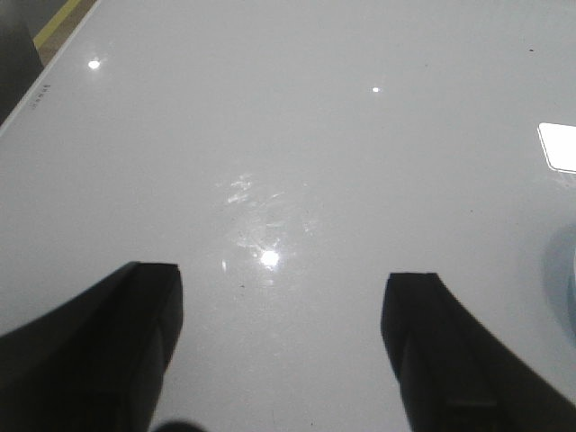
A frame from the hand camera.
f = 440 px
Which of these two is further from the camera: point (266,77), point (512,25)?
point (512,25)
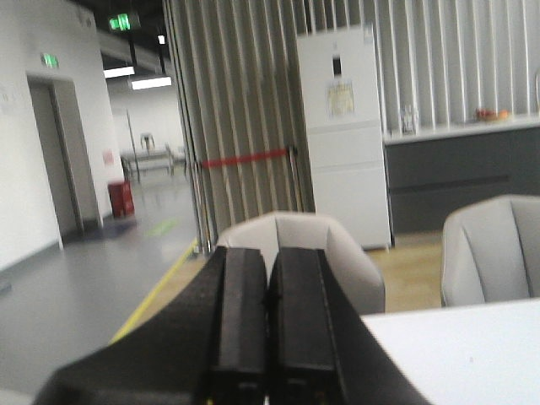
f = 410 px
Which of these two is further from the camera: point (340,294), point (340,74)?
point (340,74)
